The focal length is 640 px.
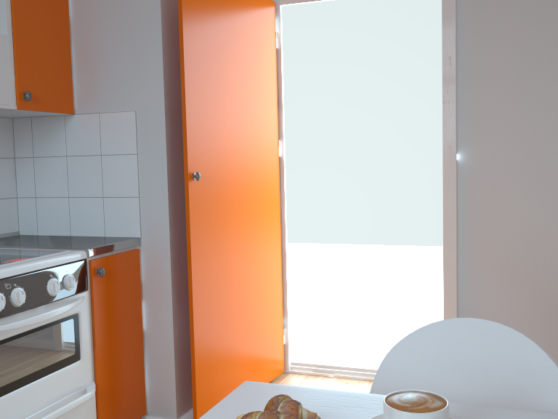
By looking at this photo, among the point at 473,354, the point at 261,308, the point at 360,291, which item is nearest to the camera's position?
the point at 473,354

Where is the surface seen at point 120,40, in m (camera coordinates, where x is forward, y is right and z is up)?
(2.79, -0.68, 0.73)

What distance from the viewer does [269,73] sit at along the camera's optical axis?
3.38 m

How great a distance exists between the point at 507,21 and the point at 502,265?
118 centimetres

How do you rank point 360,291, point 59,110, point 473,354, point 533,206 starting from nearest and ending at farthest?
1. point 473,354
2. point 59,110
3. point 533,206
4. point 360,291

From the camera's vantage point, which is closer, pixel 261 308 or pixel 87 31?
pixel 87 31

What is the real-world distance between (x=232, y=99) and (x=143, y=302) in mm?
1023

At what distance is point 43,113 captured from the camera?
2.79m

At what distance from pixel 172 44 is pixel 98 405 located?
153 cm

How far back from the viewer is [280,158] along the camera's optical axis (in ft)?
11.5

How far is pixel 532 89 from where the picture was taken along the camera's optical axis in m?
3.06

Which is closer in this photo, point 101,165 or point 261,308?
point 101,165

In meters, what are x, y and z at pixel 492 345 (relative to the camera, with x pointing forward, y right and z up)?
(1.22, 0.41, -0.26)

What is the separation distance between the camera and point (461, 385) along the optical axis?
4.08 ft

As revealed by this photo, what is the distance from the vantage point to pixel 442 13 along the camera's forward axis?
124 inches

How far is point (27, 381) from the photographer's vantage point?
220 centimetres

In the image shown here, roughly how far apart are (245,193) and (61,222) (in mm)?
870

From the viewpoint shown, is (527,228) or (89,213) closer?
(89,213)

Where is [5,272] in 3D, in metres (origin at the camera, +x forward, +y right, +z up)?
(2.10, -0.89, -0.20)

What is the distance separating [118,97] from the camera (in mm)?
2818

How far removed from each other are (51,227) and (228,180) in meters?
0.85

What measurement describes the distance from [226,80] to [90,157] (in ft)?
2.32

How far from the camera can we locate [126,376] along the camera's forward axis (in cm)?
274
